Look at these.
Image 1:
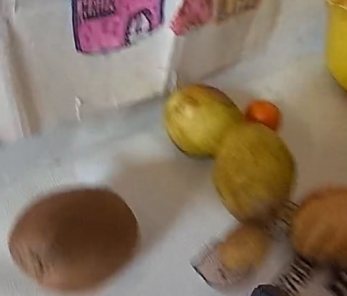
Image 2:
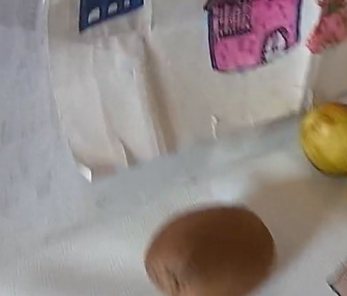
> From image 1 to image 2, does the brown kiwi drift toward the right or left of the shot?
right
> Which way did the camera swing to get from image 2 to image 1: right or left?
right
